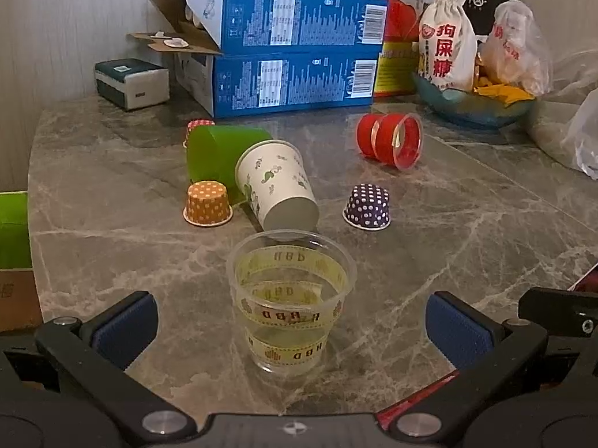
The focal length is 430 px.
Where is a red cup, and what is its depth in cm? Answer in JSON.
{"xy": [390, 139], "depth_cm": 51.8}
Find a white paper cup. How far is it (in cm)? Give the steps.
Pixel: (278, 186)
Endpoints: (246, 200), (308, 180)
Apparent span = √((308 - 246)² + (200 - 180)²) = 65 px
Real span ≈ 6.0 cm
Depth = focal length × real span / apparent span = 430 × 6.0 / 65 = 39.7 cm
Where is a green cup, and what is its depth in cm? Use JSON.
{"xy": [222, 152], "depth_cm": 42.9}
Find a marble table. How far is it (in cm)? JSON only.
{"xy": [464, 227], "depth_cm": 44.5}
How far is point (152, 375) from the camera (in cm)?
25.8
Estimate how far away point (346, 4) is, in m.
0.68
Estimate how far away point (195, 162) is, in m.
0.47
